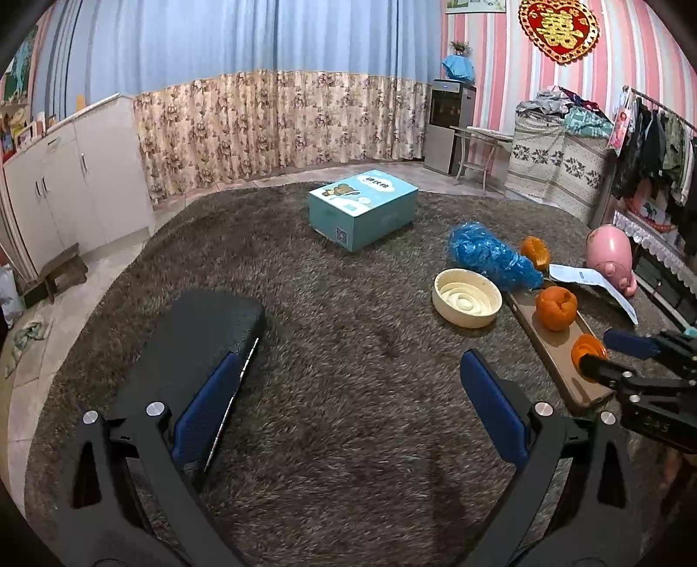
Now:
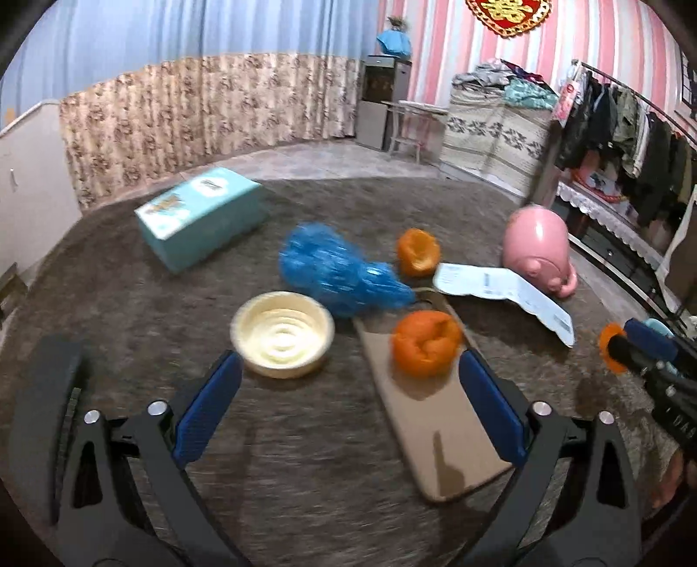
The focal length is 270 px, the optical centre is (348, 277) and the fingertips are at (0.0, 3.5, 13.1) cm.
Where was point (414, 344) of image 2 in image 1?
[555, 303]
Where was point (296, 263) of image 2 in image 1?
[468, 248]
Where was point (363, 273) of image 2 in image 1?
[516, 258]
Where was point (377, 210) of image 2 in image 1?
[497, 222]
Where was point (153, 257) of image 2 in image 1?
[318, 235]
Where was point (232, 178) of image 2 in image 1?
[392, 179]
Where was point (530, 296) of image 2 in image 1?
[610, 288]
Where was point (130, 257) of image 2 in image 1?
[291, 233]
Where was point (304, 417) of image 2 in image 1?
[489, 354]
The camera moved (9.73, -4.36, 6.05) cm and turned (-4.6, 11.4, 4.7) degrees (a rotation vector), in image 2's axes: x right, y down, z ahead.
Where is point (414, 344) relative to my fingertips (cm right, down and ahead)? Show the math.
In image 1: (555, 303)
Lens distortion: large, but it has little effect on this depth
Without the rotation = (555, 303) rotated by (4.6, -11.4, -4.7) degrees = (480, 266)
Parallax in y = 266 - 344 = -78 px
Pixels from centre = 266 - 277 = -11 px
Depth = (focal length * move down - pixels from centre * move ahead) / parallax = (270 * (-4.36) - (-11) * 6.05) / (-78) = (-1177.2 - (-66.55)) / (-78) = -1110.65 / (-78) = 14.2 cm
Right of the camera = (x - centre x) * depth / focal length = (414 - 348) * 14.2 / 270 = 3.5 cm
Down from the camera = (y - centre y) * depth / focal length = (344 - 277) * 14.2 / 270 = 3.5 cm
Offset = (right, down, depth) - fingertips = (3.5, 3.5, 14.2) - (0.0, 3.5, 13.1) = (3.5, 0.0, 1.1) cm
Would closing now pinch that exact spot? maybe
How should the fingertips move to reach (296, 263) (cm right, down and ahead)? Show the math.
In image 1: (468, 248)
Lens distortion: too large to triangulate
Depth ~ 18.3 cm
Right of the camera = (x - centre x) * depth / focal length = (296 - 348) * 18.3 / 270 = -3.5 cm
Down from the camera = (y - centre y) * depth / focal length = (263 - 277) * 18.3 / 270 = -0.9 cm
Offset = (right, down, depth) - fingertips = (-3.5, -0.9, 18.3) - (0.0, 3.5, 13.1) = (-3.5, -4.4, 5.2) cm
Would closing now pinch that exact spot? no
